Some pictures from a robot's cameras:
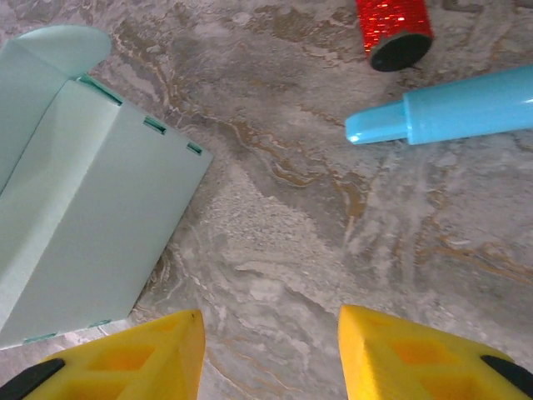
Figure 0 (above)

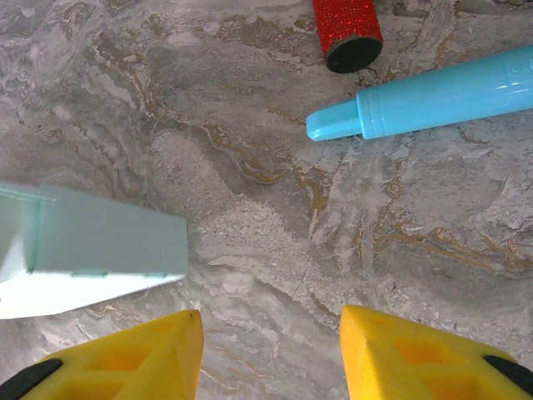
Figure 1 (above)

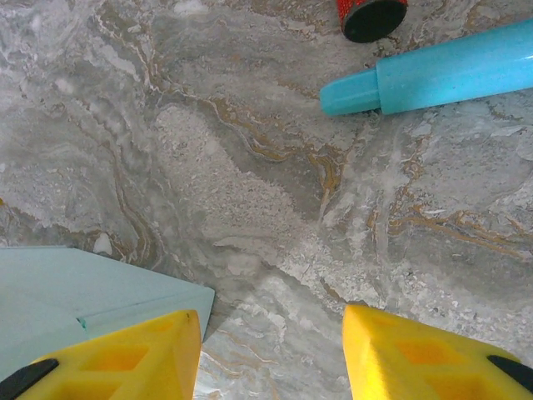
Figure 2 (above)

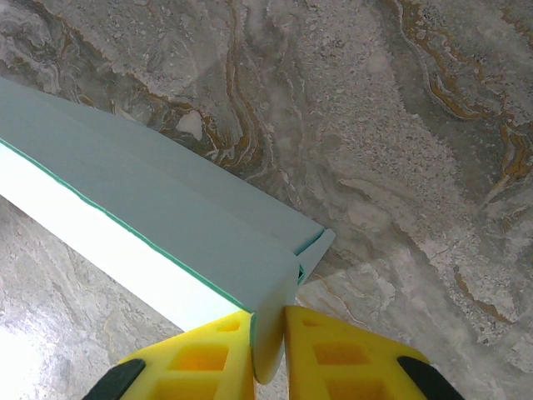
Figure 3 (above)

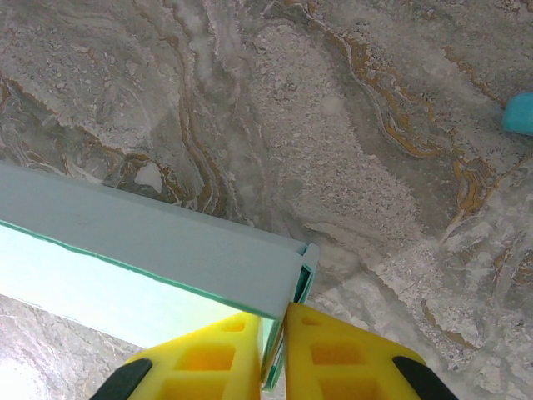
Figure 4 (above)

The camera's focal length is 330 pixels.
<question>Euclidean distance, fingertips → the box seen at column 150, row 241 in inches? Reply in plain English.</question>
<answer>Distance is 1.6 in.</answer>
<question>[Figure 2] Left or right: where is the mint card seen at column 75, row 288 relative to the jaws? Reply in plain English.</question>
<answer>I'm going with left.</answer>
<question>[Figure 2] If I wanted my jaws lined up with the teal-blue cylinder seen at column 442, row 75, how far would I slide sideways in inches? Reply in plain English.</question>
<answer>Best guess: 3.6 in to the right.</answer>
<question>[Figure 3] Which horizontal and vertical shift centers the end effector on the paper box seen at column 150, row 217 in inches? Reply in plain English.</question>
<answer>Needs 1.4 in to the left and 1.1 in up to point at the paper box seen at column 150, row 217.</answer>
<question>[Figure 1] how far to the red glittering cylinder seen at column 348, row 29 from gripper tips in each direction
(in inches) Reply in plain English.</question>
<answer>Roughly 2.0 in to the right, 3.2 in up and 6.3 in forward.</answer>
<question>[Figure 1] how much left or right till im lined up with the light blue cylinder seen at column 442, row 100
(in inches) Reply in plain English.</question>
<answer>Around 3.8 in to the right.</answer>
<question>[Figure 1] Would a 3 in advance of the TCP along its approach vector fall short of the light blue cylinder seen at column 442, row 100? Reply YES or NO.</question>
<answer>YES</answer>
